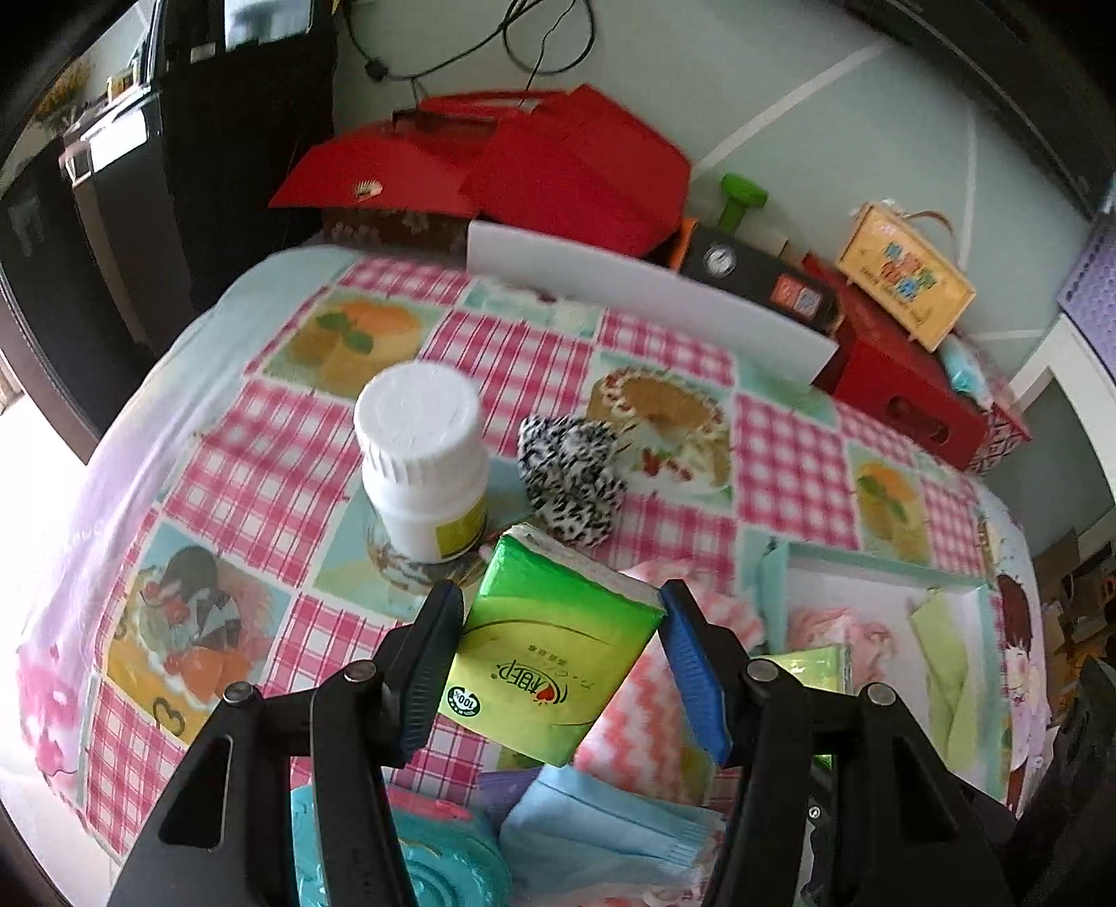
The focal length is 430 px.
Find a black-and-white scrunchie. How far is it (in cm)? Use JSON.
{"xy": [569, 482], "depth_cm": 22.3}
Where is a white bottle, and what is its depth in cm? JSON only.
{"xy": [423, 461], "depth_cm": 14.5}
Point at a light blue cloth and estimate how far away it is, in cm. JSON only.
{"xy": [600, 831], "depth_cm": 12.7}
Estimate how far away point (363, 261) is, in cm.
35.0
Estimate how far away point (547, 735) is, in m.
0.10
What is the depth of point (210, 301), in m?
0.42
